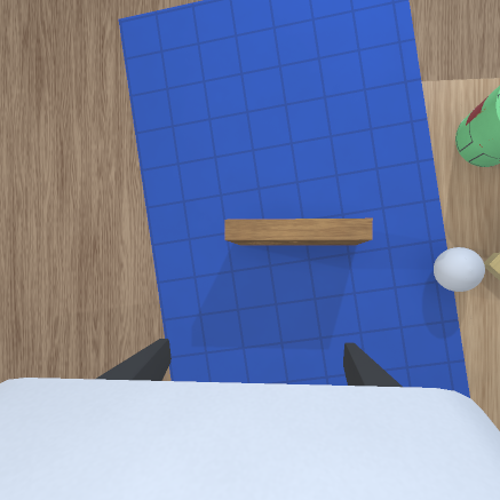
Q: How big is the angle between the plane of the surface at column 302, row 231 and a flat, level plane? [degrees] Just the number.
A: 0
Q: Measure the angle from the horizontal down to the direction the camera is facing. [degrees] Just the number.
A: 81
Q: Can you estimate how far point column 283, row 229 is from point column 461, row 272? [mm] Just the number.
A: 221
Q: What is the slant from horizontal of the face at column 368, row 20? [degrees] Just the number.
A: 0
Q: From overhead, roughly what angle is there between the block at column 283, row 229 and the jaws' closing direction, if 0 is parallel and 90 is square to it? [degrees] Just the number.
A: 1
